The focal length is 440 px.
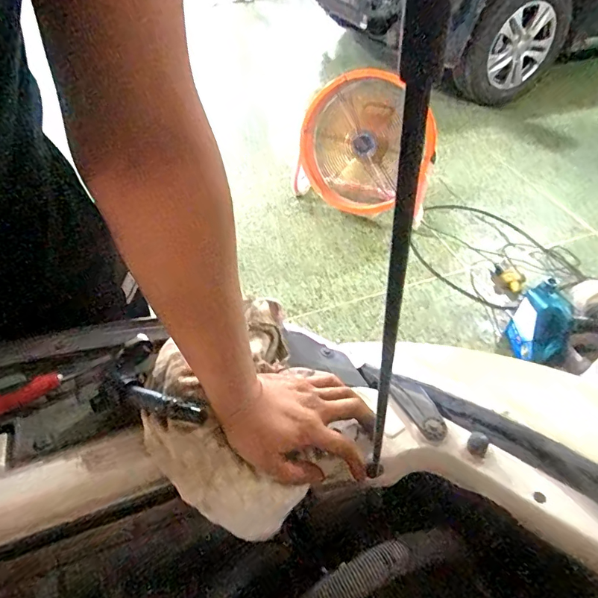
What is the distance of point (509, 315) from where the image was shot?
5.009 feet

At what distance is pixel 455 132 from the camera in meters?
2.139

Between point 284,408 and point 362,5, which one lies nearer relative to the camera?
point 284,408

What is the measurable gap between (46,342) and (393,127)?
1.503 m

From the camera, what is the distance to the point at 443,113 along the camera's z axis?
7.143ft

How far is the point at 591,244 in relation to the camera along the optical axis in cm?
177.6

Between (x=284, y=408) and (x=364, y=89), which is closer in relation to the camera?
(x=284, y=408)

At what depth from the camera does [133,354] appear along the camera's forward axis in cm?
54.7

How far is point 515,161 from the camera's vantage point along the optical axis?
204.6 cm

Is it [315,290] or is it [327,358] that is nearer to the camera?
[327,358]

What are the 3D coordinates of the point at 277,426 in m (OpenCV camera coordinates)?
(-0.022, 0.125, 0.436)

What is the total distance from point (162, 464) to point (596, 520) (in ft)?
1.382

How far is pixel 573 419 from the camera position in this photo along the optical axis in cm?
48.2

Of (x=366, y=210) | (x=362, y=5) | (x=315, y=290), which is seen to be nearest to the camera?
(x=315, y=290)

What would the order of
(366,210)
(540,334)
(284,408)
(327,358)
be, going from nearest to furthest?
(284,408) → (327,358) → (540,334) → (366,210)

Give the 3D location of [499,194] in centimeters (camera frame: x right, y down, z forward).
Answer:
(91.8, -47.8, 201.9)

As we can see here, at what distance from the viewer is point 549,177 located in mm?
2022

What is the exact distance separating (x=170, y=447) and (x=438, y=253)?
4.905 ft

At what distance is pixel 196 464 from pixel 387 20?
2361mm

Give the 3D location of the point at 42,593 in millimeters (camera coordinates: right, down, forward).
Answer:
(-265, 303, 455)

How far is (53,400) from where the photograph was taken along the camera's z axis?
506 millimetres

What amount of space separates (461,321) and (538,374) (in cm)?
103.9

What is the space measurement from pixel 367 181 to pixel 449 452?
5.089ft
